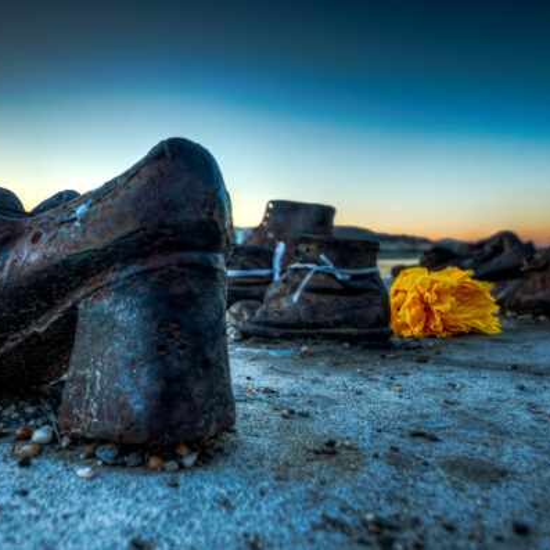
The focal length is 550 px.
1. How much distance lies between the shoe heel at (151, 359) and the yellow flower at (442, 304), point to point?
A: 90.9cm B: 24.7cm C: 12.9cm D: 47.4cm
D: 47.4cm
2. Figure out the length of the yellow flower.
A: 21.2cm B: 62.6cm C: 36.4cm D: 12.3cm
D: 12.3cm
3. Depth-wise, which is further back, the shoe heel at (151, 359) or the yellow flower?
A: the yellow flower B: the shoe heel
A: the yellow flower
